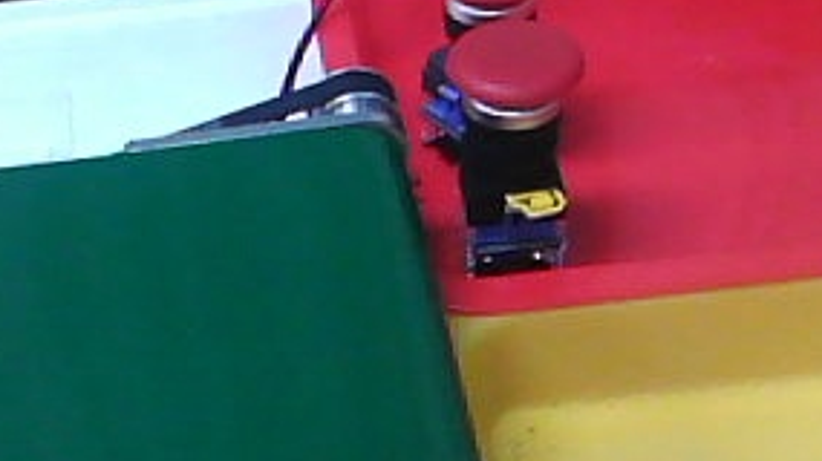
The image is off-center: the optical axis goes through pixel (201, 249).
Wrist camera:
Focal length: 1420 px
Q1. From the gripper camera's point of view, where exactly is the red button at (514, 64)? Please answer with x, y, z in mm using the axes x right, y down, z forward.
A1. (88, -52, 400)

